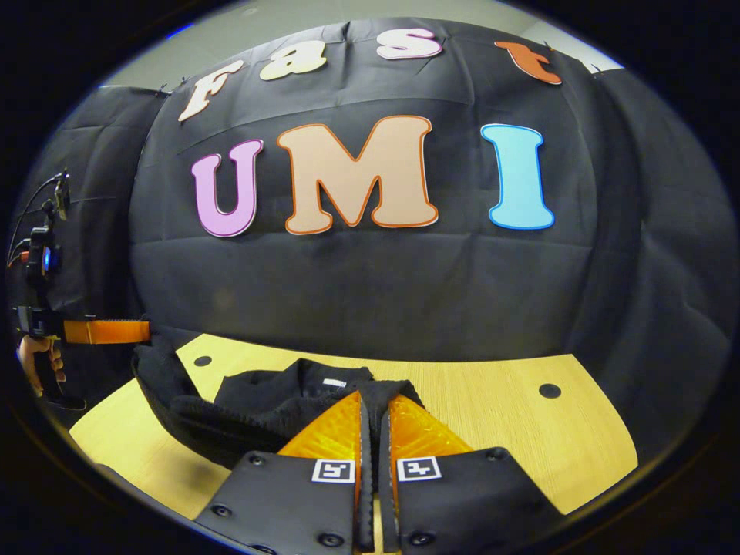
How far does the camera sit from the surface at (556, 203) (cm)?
47.6 centimeters
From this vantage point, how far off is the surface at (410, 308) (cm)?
59.7 centimeters
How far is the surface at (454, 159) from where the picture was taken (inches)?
19.8 inches
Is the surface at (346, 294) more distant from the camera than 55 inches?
No
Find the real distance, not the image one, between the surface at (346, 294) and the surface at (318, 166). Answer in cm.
36.1 centimeters
